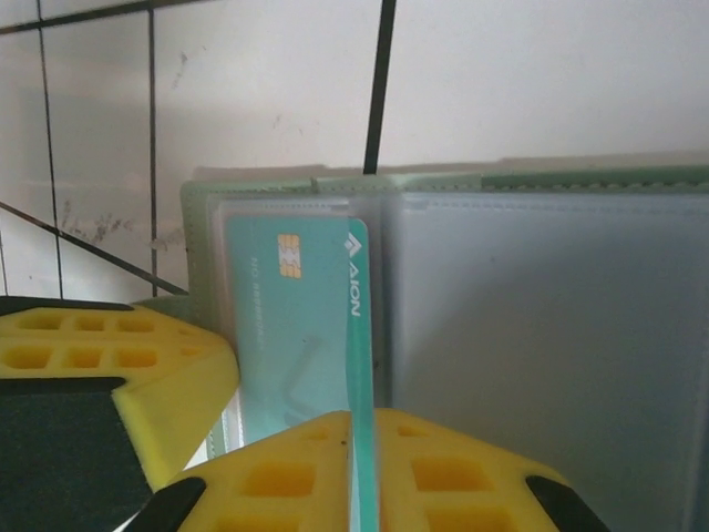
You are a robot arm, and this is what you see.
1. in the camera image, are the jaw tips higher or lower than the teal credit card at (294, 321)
The jaw tips are lower in the camera image.
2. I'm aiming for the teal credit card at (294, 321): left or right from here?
Confirmed: left.
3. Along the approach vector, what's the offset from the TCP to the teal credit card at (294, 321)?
About 3.3 centimeters.
